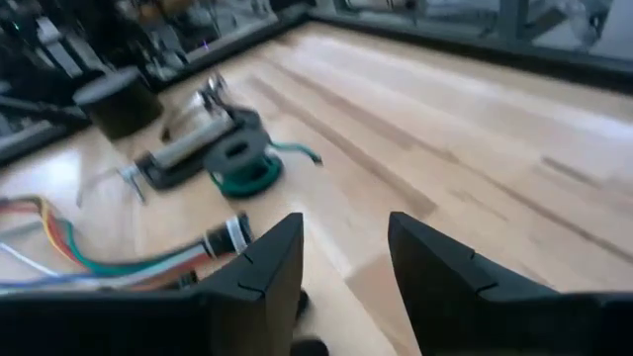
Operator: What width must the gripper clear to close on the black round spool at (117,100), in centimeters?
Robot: Roughly 9.1 cm
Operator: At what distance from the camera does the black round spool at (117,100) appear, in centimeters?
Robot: Roughly 47.0 cm
